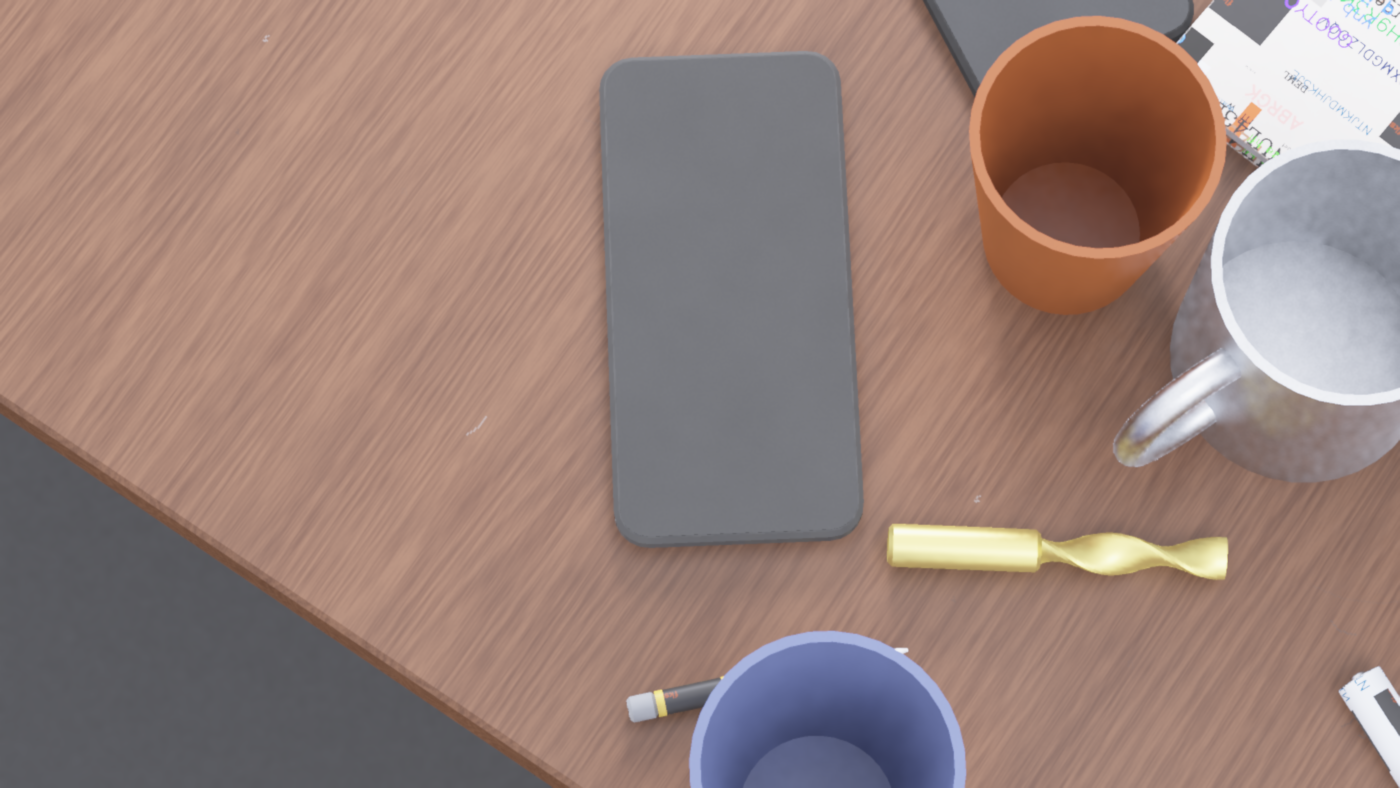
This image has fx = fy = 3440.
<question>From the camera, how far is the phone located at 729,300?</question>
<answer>Roughly 106.1 cm</answer>
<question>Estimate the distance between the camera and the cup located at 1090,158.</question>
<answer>Roughly 107.3 cm</answer>
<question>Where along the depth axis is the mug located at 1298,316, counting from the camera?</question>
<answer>Roughly 106.5 cm</answer>
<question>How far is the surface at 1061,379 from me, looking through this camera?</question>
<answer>Roughly 106.3 cm</answer>
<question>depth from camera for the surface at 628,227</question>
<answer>Roughly 106.8 cm</answer>
